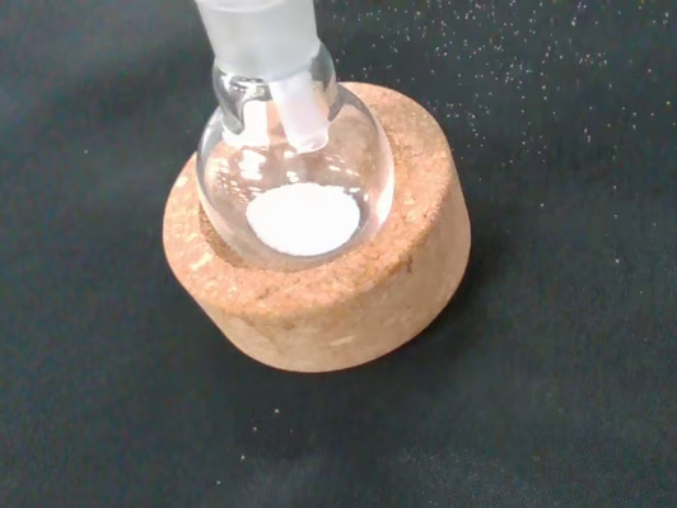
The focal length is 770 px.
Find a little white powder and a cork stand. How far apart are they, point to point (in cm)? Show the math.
Little white powder: pixel (303, 219), depth: about 18.7 cm
Cork stand: pixel (337, 315), depth: about 18.3 cm
Offset in the image plane: about 2.5 cm
Depth offset = 18.7 - 18.3 = 0.4 cm
Total distance = sqrt(offset in the image plane^2 + depth offset^2) = sqrt(2.5^2 + 0.4^2) = 2.5 cm
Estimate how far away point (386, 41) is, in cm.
27.3
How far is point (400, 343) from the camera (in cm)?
20.1
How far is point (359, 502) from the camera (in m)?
0.18
